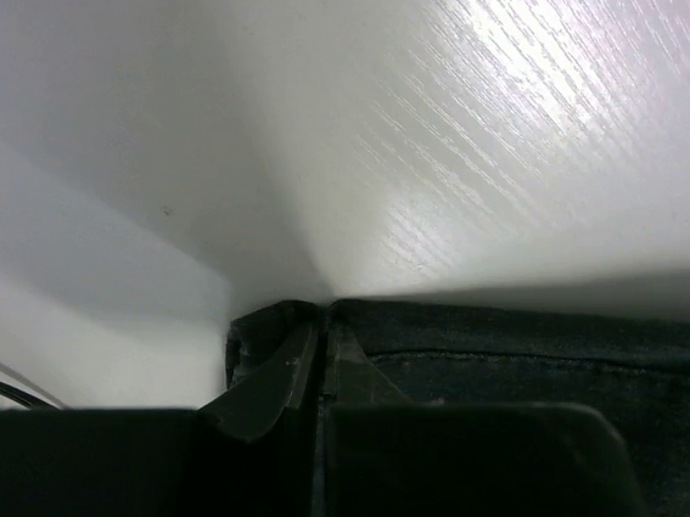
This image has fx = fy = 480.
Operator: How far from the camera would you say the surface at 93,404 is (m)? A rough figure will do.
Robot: 0.17 m
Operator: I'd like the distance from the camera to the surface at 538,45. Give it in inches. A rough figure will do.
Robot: 4 in
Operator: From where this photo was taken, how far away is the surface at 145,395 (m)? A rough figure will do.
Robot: 0.17 m
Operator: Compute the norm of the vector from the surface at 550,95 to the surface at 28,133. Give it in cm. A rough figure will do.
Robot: 12 cm
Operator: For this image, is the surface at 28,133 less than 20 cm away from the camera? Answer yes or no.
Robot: yes
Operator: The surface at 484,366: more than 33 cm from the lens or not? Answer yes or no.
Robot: no
